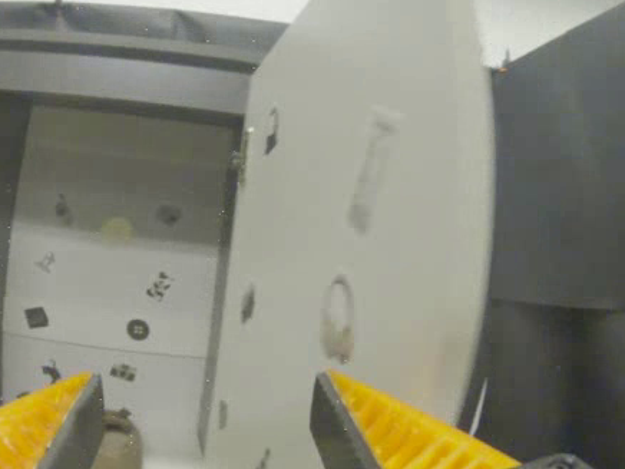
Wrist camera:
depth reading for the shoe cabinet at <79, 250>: 70cm
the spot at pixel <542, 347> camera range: 106cm
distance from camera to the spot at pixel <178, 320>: 74cm
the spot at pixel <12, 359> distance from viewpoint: 65cm
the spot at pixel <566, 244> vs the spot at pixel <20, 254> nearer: the spot at pixel <20, 254>
